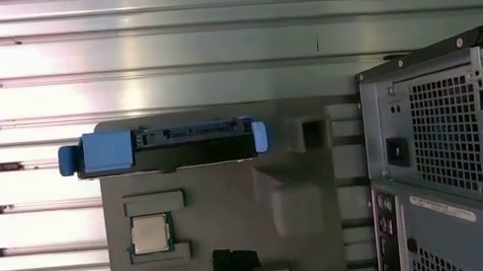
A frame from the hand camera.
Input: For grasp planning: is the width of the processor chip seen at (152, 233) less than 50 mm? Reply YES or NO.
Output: YES.
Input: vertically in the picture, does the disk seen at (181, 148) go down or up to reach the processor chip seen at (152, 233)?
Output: down
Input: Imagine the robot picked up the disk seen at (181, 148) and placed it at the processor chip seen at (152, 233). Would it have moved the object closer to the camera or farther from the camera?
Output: farther
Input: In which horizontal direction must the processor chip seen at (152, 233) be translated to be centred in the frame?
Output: right
